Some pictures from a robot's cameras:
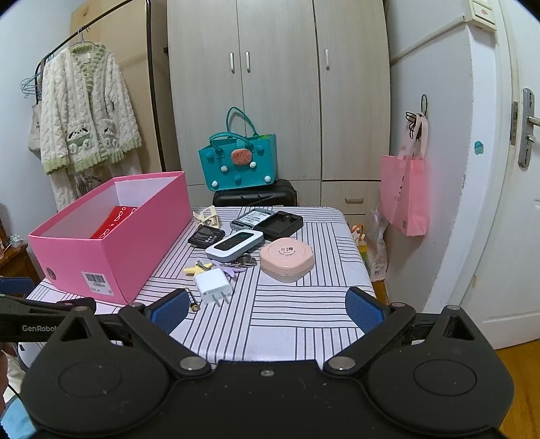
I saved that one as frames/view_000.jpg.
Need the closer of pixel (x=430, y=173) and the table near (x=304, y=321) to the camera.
The table near (x=304, y=321).

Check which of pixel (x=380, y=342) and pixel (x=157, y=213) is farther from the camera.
Pixel (x=157, y=213).

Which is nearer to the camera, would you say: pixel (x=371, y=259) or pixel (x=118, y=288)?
Pixel (x=118, y=288).

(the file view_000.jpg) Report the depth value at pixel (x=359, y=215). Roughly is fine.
Approx. 131 cm.

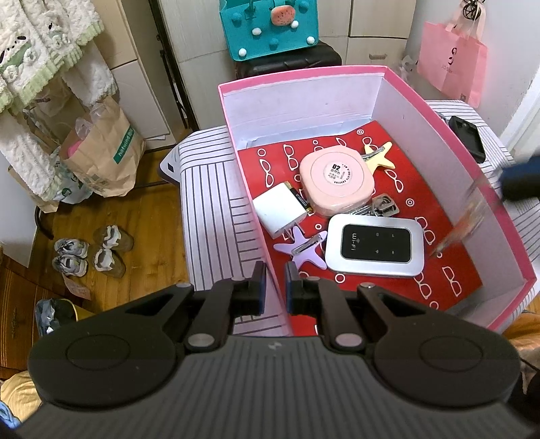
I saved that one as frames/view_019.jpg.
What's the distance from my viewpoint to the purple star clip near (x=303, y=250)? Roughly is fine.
Approx. 24 cm.

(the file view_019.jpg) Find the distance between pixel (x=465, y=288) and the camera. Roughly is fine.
Approx. 19 cm.

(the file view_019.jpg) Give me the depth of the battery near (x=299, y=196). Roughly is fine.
Approx. 27 cm.

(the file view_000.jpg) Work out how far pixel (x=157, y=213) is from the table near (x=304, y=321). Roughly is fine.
Approx. 29 cm.

